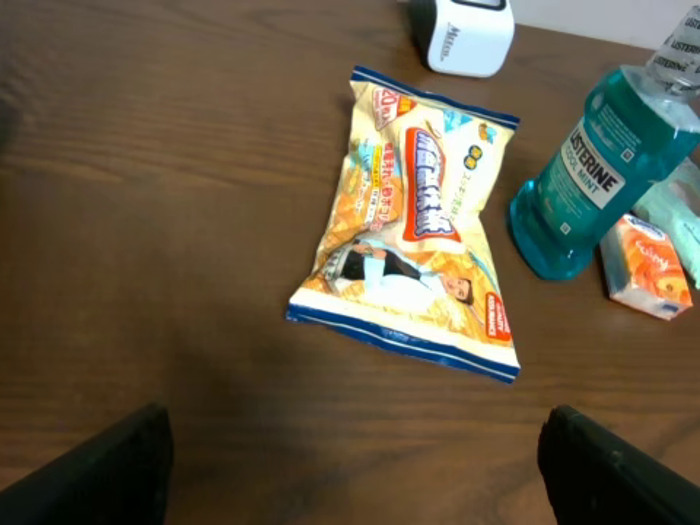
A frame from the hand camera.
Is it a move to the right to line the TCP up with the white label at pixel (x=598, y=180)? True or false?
True.

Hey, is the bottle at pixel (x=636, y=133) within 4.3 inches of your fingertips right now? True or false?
False.

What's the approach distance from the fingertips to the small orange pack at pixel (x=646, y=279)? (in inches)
8.7 inches.

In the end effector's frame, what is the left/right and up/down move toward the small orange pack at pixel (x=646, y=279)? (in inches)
Right: 8.1 inches, then down: 3.3 inches.

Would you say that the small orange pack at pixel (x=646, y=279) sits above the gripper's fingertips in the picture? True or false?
True.

